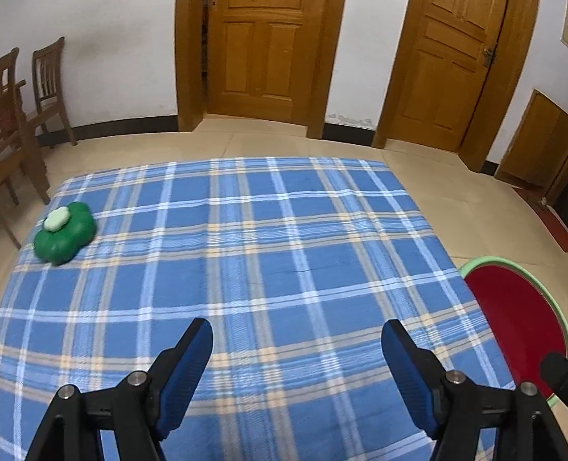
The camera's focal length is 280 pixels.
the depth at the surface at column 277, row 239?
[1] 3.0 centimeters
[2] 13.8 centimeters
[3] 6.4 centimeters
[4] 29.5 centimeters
[4] 29.5 centimeters
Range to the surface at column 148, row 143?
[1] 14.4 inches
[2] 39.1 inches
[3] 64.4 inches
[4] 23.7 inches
[3] 64.4 inches
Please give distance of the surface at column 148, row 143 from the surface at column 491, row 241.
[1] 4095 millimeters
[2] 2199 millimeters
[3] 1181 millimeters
[2] 2199 millimeters
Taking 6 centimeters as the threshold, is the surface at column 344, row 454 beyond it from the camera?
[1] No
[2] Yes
[2] Yes
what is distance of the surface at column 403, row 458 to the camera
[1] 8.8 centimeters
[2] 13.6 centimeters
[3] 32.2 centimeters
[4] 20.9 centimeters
[2] 13.6 centimeters
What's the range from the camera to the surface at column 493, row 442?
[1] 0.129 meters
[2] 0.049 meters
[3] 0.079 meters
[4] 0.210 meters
[1] 0.129 meters
